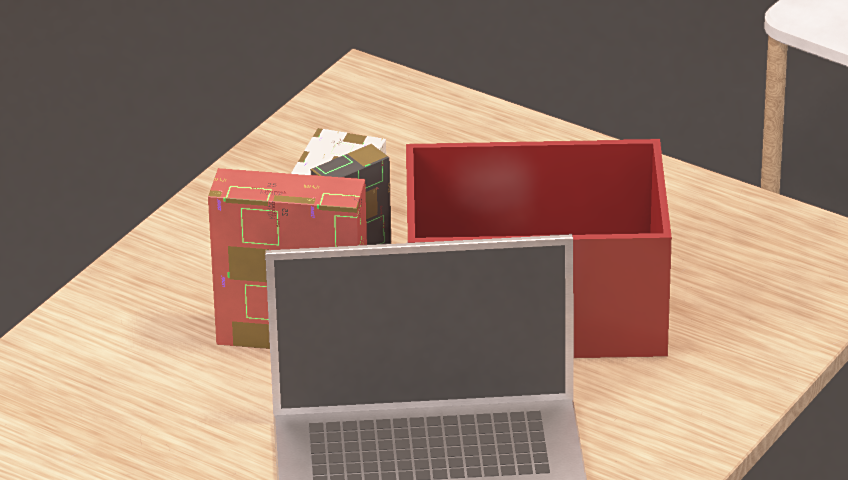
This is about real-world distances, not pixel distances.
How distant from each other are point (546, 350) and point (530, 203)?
0.276m

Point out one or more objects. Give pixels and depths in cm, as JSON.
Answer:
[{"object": "laptop", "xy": [424, 361], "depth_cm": 407.0}]

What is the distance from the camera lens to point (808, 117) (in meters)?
5.786

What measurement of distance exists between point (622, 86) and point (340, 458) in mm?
1953

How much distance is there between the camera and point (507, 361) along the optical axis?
4.077 m

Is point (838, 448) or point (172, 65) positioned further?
point (172, 65)

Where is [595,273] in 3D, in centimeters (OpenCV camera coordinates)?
(19.6, 3.8, 411.7)

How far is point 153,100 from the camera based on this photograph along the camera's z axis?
5.851 m

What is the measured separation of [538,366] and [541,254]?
5.67 inches

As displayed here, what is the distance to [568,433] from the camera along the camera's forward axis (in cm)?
405.6

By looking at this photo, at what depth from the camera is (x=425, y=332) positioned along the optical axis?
4052 millimetres

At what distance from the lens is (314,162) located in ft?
14.470

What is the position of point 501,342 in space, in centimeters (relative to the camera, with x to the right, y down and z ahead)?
(8.7, 11.6, 406.5)

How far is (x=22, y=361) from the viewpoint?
165.25 inches

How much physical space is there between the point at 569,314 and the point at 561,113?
177.4 centimetres

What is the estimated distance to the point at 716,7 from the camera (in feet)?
19.883

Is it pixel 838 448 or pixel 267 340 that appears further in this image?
pixel 838 448
